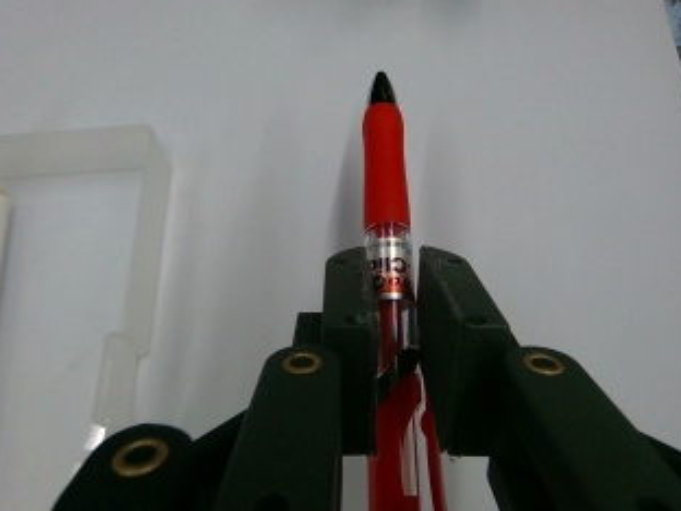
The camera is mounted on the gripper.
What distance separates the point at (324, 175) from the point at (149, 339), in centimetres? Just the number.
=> 8.0
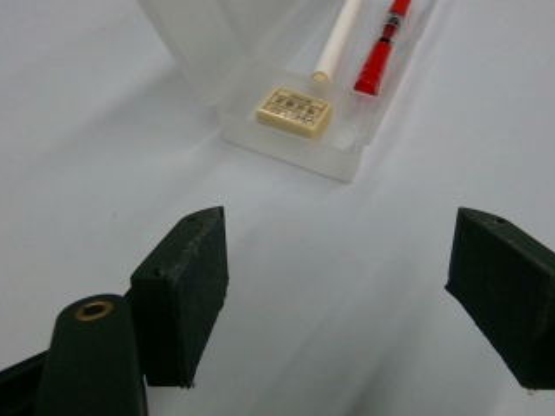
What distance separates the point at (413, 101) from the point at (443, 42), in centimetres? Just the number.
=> 6.8
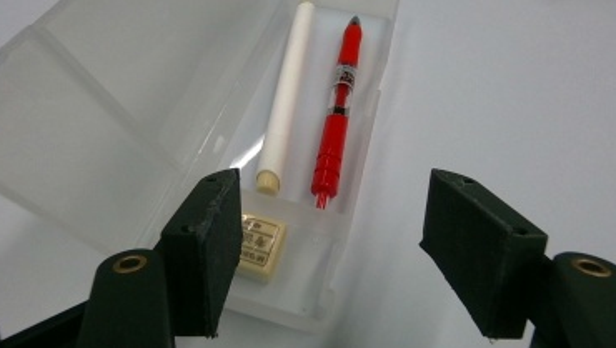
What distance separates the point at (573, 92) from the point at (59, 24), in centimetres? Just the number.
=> 25.9
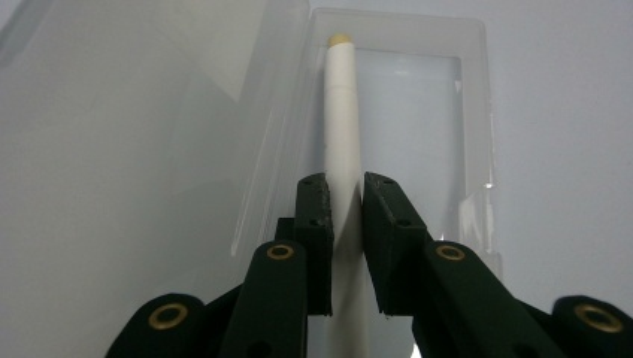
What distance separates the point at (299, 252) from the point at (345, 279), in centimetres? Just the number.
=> 2.3
